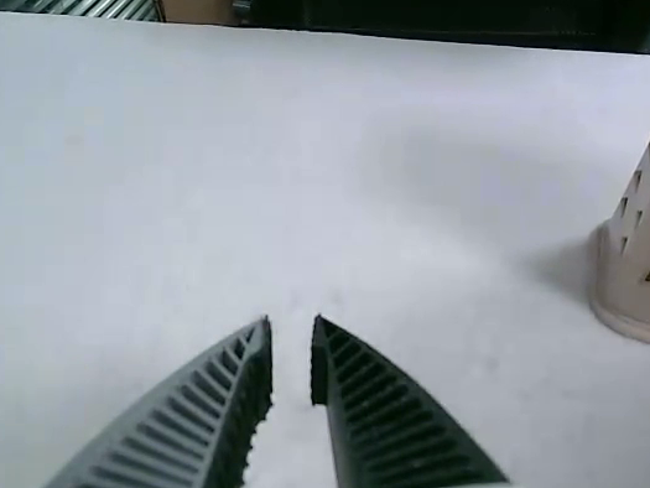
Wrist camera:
Of the pair the point at (519, 214) and the point at (438, 86), the one farther out is the point at (438, 86).
Measured from the camera, the point at (542, 56) is 44 centimetres away.
From where the picture was taken, the point at (355, 166) is about 35 centimetres away.
In camera coordinates, the point at (629, 58) has a depth of 44 centimetres.
The distance between the lens and the point at (389, 353) is 26 centimetres.
The 3D distance between the point at (438, 86) and the point at (355, 166) comes to 11 centimetres.
In camera coordinates, the point at (265, 446) has a depth of 23 centimetres.
